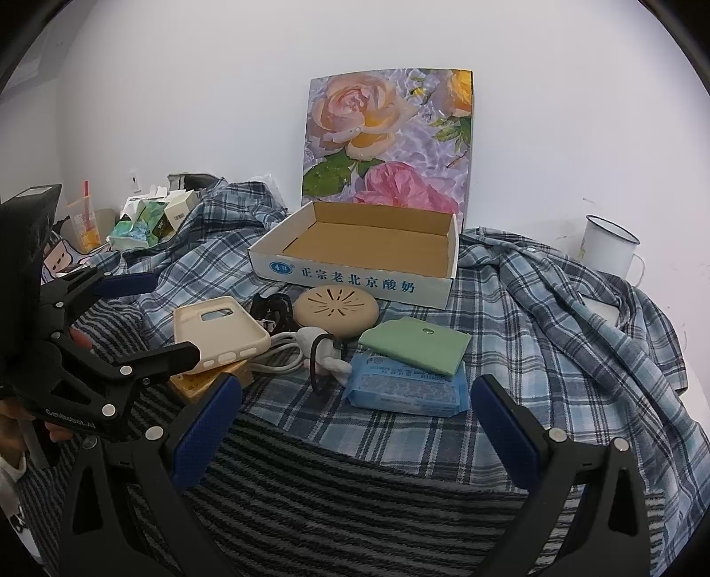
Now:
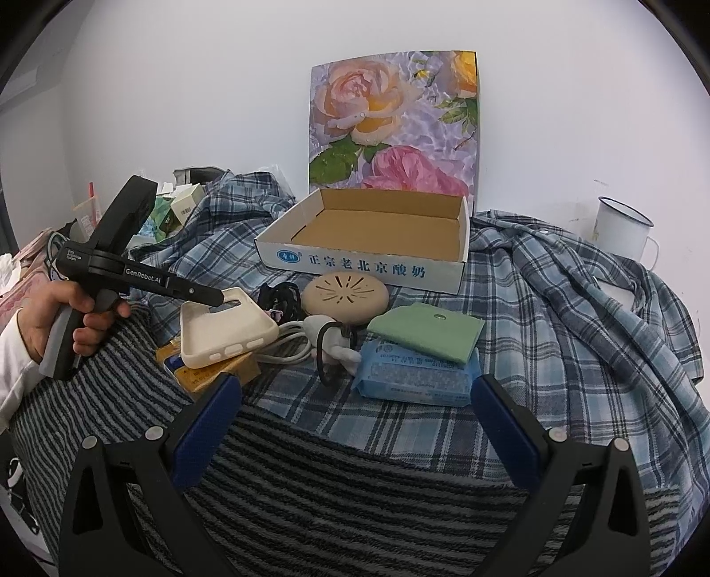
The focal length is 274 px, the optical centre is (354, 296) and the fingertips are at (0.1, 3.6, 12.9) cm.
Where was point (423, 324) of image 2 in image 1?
[412, 338]
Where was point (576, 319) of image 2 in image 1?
[560, 334]
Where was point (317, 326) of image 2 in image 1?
[310, 337]
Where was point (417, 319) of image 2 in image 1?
[406, 333]
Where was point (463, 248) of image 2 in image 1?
[451, 264]
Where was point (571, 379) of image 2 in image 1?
[555, 391]
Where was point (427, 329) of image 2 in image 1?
[416, 342]
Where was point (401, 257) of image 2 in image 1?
[391, 272]
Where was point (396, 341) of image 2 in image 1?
[386, 354]
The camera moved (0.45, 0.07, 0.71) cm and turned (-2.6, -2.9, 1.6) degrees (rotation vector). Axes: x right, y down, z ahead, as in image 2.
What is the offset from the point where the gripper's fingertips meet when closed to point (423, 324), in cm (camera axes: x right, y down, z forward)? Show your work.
Same point in image 1: (412, 338)
Lens distortion: small
Without the rotation = (412, 338) rotated by (2.6, 2.9, -1.6) degrees = (427, 324)
Shift in x = 427 − 423 = 4 px, too small to triangulate
Depth by eye ≈ 18.9 cm
Right of the camera ≈ 4.9 cm
Down from the camera ≈ 2.0 cm
From the fingertips = (right, down, depth) − fingertips = (4.9, 2.0, 18.9) − (0.1, 3.6, 12.9) = (4.8, -1.6, 6.0) cm
Would the fingertips close on that exact spot? no
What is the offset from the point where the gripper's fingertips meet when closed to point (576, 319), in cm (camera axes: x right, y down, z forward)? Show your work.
Same point in image 1: (560, 334)
Lens distortion: too large to triangulate
Depth by eye ≈ 19.3 cm
Right of the camera ≈ 20.9 cm
Down from the camera ≈ 2.1 cm
From the fingertips = (right, down, depth) − fingertips = (20.9, 2.1, 19.3) − (0.1, 3.6, 12.9) = (20.8, -1.5, 6.4) cm
Would the fingertips close on that exact spot? no
